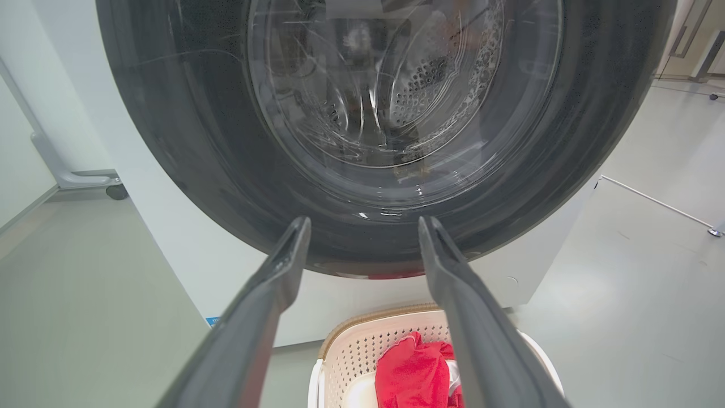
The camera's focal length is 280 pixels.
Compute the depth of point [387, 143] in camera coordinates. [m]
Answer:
~0.343 m
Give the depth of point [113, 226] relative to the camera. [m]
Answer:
~0.822 m
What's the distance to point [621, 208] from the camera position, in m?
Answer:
~0.922 m
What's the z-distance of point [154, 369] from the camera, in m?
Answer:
~0.495 m
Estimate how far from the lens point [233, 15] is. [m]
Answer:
~0.207 m
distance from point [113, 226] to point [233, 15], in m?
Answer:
~0.932 m
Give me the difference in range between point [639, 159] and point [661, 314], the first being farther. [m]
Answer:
~0.632 m
